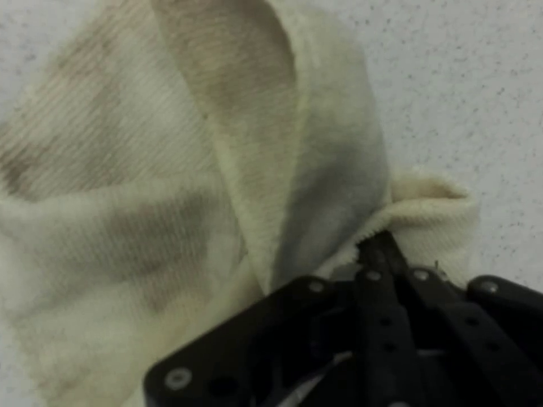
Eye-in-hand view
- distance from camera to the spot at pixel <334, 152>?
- 13.9 centimeters
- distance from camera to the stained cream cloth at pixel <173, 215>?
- 15.0 centimeters
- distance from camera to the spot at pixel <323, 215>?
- 14.6 centimeters
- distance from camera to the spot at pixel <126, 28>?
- 13.3 centimeters
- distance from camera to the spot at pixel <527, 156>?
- 18.6 centimeters
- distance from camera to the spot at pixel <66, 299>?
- 15.1 centimeters
